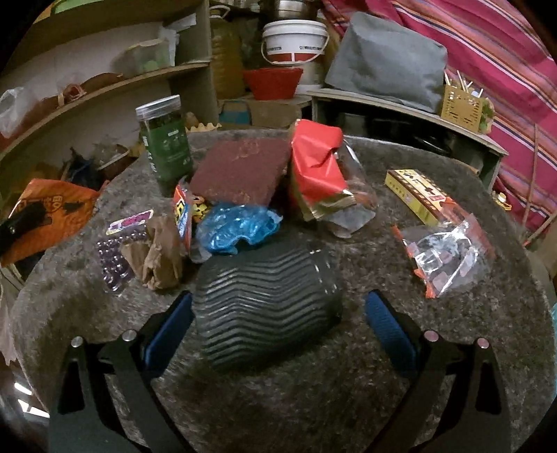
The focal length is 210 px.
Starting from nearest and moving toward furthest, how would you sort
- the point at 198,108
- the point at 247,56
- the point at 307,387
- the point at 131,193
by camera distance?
the point at 307,387 → the point at 131,193 → the point at 198,108 → the point at 247,56

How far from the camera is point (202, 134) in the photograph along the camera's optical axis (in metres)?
0.414

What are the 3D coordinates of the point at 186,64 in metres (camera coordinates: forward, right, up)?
(0.509, -0.313, 0.546)

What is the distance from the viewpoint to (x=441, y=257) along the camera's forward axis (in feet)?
0.451

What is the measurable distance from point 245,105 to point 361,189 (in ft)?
2.209

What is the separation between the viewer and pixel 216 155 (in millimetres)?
184

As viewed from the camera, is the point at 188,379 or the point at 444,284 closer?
the point at 188,379

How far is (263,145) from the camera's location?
6.62 inches

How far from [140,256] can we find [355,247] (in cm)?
18.2

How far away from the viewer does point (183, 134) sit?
9.07 inches

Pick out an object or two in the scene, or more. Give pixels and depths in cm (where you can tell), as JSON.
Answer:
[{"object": "black ribbed paper cup", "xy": [264, 303], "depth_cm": 9.7}, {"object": "red foil wrapper", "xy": [316, 167], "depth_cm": 16.1}, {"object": "green-labelled jar", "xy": [167, 146], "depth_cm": 21.7}, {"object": "clear packet", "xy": [445, 258]}, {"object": "blue plastic scrap", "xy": [236, 227], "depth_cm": 12.6}, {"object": "crumpled brown paper", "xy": [156, 251], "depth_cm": 13.5}]

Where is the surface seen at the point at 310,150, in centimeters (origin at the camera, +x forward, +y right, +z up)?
(16.4, 2.5, 6.3)

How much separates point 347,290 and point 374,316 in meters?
0.052

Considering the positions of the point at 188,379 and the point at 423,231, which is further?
the point at 423,231

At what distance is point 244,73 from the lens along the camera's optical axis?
2.130 ft

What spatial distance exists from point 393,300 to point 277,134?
13.41 inches

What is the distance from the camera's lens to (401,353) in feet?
0.214

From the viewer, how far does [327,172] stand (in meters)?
0.160
